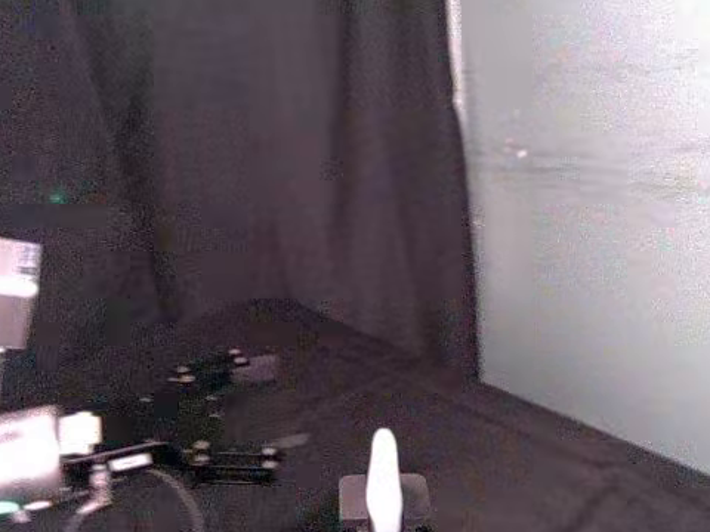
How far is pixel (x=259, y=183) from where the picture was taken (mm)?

856 mm

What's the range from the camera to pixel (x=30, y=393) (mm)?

706 mm

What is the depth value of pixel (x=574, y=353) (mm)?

867 mm

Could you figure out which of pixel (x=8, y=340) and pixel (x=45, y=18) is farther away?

pixel (x=45, y=18)

